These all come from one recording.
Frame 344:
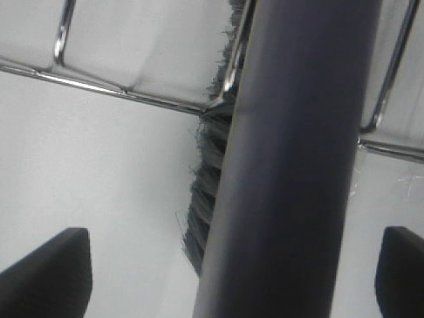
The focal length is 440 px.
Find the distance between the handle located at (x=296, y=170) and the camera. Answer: Approximately 91 mm.
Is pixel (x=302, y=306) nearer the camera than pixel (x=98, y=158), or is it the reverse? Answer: Pixel (x=302, y=306) sits closer.
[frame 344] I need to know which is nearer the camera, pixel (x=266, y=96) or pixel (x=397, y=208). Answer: Closer: pixel (x=266, y=96)
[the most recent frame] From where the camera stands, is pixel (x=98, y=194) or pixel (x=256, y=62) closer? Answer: Pixel (x=256, y=62) is closest.
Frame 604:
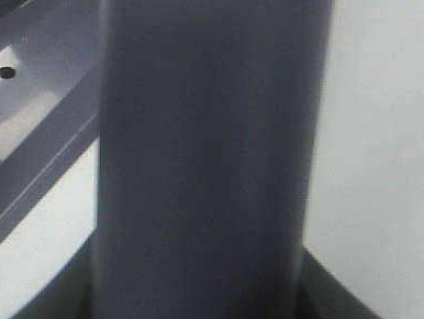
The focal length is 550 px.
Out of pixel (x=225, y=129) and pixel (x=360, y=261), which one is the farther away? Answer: Pixel (x=360, y=261), I'd say.
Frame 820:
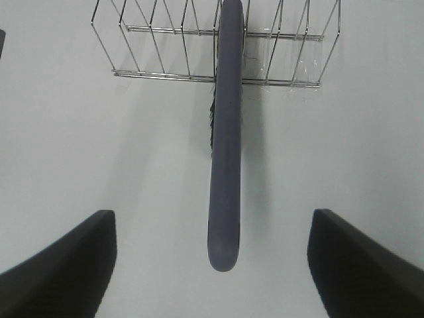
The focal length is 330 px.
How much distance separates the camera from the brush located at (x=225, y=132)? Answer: It's 303 mm away.
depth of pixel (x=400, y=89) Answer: Estimated at 462 mm.
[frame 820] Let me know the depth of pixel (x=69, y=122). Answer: Approximately 470 mm.
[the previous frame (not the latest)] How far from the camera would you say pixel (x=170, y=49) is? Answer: Around 68 mm.
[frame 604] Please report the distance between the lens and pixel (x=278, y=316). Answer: 86 mm, roughly.
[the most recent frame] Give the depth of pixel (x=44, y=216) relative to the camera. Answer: Somewhere near 428 mm.
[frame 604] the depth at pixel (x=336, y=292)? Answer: Depth: 92 mm.
